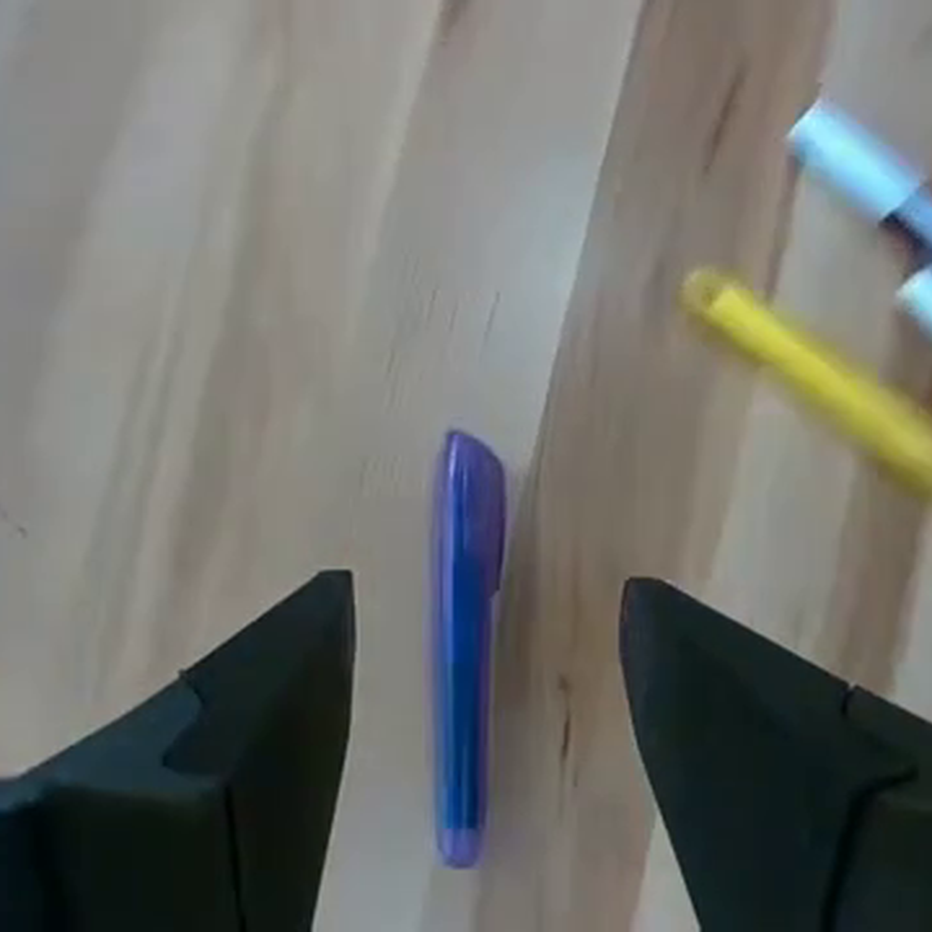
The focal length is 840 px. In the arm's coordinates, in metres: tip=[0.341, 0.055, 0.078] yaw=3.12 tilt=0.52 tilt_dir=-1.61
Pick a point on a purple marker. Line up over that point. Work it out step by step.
Purple marker: pixel (472, 622)
Where the gripper would land: (476, 619)
Error right in the image ~ -0.001 m
Error up in the image ~ -0.001 m
Image right, in the arm's axes = (cos(yaw), sin(yaw)) = (cos(3.12), sin(3.12)) = (-1.000, 0.022)
Image up, in the arm's axes = (-sin(yaw), cos(yaw)) = (-0.022, -1.000)
Move = error right * image right + error up * image up = -0.001 * (-1.000, 0.022) + (-0.001) * (-0.022, -1.000) = (0.001, 0.001) m
Goal = tip + move = (0.341, 0.055) + (0.001, 0.001) = (0.342, 0.056) m
Length of the move = sqrt(0.001**2 + 0.001**2) = 0.001 m
Already lined up (within 0.02 m)? 0.001 < 0.02, so yes
